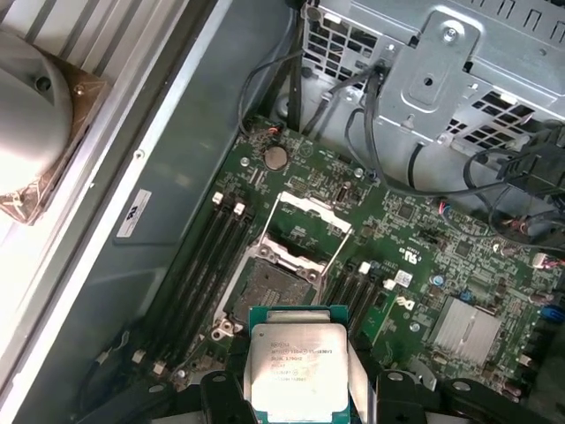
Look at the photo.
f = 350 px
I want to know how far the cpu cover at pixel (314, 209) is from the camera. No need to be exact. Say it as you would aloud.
Thirty-one centimetres
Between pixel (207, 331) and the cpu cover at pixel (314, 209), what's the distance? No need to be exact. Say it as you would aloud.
Fourteen centimetres
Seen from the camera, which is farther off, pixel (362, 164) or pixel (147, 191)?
Pixel (362, 164)
